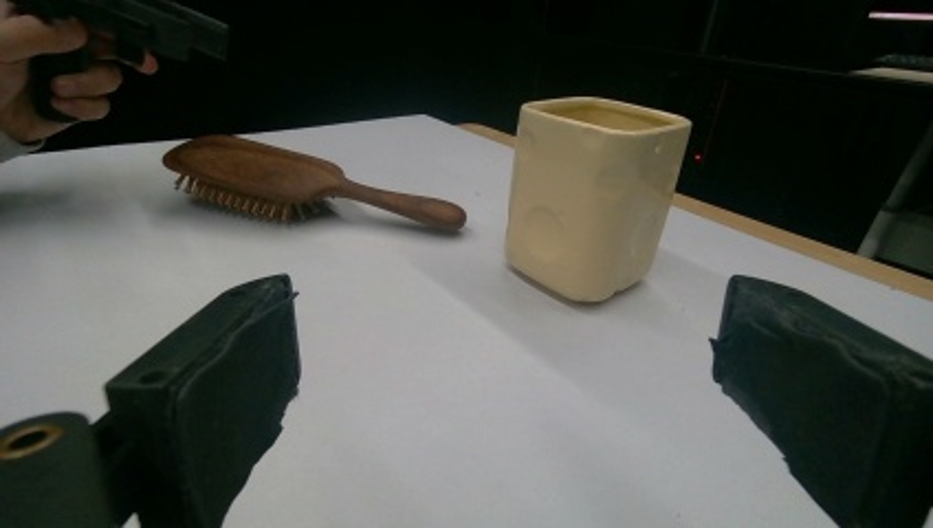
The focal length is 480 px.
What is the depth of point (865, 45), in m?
1.219
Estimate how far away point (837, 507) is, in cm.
6.3
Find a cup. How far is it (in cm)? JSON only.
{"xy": [601, 148], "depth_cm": 24.6}
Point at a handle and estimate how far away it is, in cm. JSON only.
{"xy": [432, 212], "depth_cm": 36.1}
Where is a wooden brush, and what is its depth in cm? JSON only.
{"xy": [262, 181], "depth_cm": 35.2}
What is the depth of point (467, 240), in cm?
36.9
